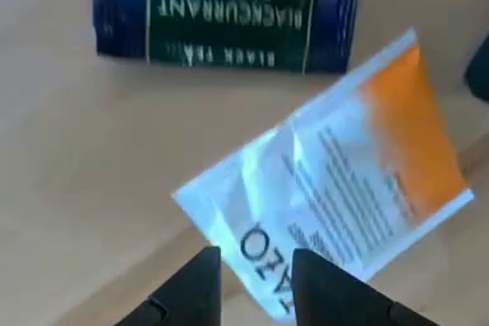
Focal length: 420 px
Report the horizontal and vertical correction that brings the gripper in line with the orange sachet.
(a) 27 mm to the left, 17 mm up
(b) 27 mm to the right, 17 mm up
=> b
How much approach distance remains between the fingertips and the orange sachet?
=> 21 mm
